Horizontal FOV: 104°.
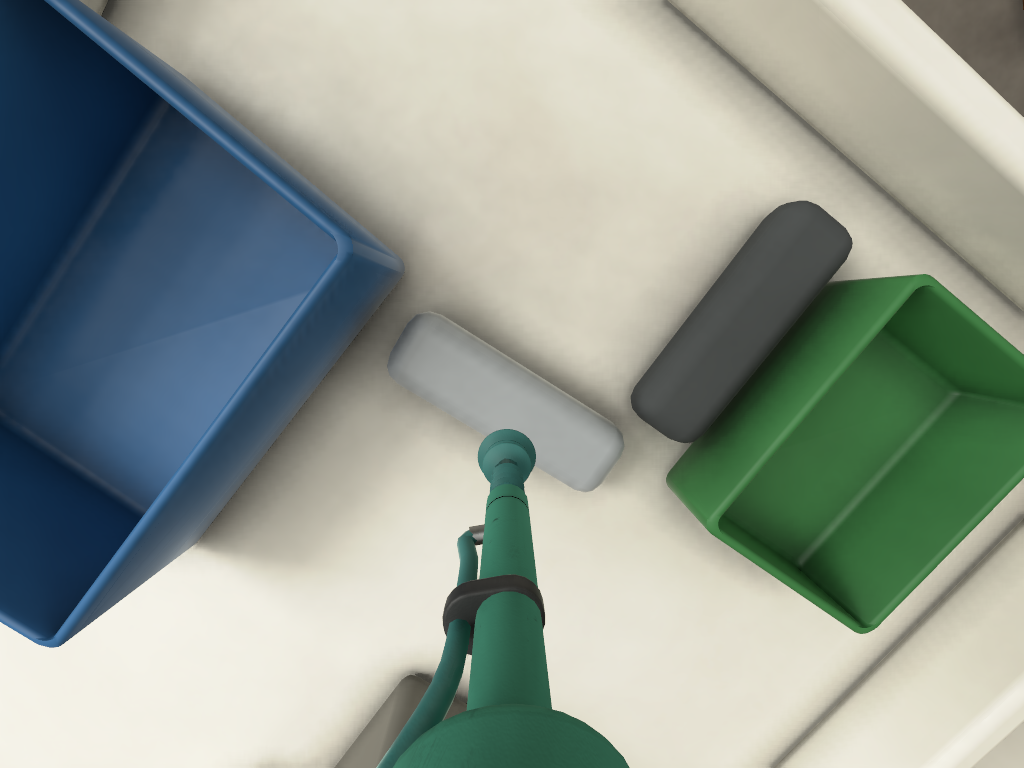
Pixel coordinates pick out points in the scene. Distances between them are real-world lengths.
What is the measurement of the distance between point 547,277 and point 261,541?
15.20 inches

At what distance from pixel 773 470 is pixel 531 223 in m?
0.330

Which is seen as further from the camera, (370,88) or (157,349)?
(157,349)

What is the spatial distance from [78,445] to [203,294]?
19.4 cm

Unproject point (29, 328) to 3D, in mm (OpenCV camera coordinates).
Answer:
(-429, -49, 358)

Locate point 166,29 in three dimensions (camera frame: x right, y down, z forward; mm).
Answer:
(-278, -285, 324)

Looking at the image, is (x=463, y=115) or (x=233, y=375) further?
(x=233, y=375)

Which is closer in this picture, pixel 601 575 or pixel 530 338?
pixel 530 338

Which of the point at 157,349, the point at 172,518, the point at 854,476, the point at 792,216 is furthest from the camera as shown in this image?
the point at 854,476

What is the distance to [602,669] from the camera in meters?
0.442

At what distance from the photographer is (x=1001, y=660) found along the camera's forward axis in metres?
0.368

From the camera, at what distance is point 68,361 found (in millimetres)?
364

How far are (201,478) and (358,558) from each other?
0.182m

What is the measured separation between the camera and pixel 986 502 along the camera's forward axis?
31.5 centimetres

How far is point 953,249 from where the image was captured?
0.359m

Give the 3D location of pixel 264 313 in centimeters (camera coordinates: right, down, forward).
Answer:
(-22.0, -6.3, 35.9)

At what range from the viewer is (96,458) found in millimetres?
382

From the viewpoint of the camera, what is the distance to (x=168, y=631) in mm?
426

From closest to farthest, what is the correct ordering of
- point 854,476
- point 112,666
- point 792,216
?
point 792,216, point 854,476, point 112,666

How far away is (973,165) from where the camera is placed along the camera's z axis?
0.283m

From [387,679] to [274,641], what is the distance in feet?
0.418

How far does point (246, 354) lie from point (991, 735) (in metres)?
0.742

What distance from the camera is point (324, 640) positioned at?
0.431 metres
